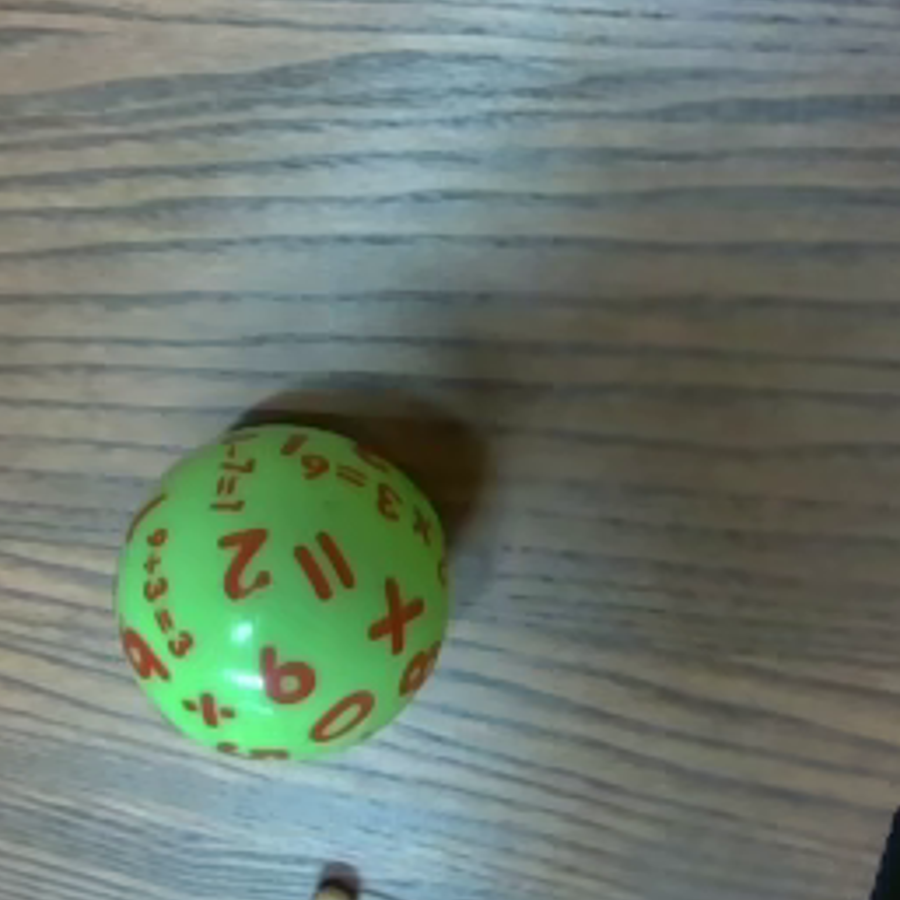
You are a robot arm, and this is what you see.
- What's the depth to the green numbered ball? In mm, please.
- 198 millimeters
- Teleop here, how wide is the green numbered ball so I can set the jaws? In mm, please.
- 61 millimeters
